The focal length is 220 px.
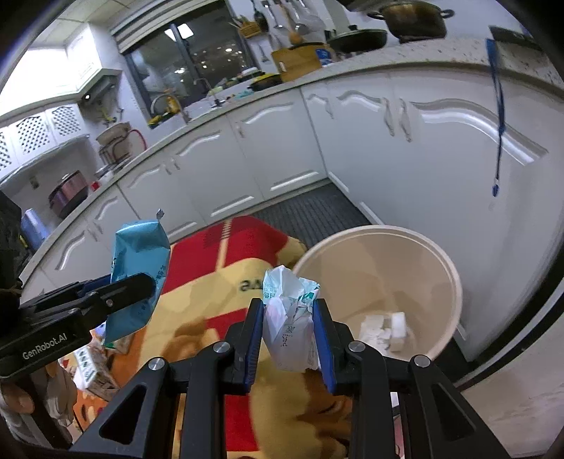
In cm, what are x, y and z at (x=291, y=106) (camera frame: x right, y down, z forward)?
(5.4, -75.3, 117.9)

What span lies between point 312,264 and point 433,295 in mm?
228

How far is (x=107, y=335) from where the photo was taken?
103 millimetres

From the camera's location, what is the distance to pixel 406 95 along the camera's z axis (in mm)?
355

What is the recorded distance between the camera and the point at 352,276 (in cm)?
41.8

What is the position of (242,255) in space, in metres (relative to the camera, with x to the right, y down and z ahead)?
(-0.058, 0.038, 0.317)

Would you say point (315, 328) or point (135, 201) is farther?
point (135, 201)

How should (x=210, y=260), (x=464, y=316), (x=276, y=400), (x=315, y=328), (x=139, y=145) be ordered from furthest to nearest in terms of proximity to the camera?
(x=139, y=145), (x=464, y=316), (x=210, y=260), (x=276, y=400), (x=315, y=328)

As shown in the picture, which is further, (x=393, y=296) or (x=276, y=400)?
(x=393, y=296)

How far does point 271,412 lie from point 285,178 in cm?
139.9

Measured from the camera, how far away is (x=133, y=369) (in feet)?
0.67

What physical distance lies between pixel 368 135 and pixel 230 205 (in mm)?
1076

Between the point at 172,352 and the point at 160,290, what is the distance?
0.439 ft

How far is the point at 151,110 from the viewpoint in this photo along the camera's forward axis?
1478 millimetres

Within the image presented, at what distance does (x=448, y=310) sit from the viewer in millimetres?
223

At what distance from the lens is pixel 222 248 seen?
35.3 cm

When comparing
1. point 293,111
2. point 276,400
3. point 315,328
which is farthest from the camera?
point 293,111

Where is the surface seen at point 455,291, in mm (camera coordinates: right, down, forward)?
(234, 77, 215)

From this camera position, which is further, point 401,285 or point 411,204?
point 411,204

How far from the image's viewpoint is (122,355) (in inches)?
9.04

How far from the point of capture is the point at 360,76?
1.598 ft

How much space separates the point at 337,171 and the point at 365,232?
91.3 cm

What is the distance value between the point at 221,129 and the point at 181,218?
69.7 centimetres
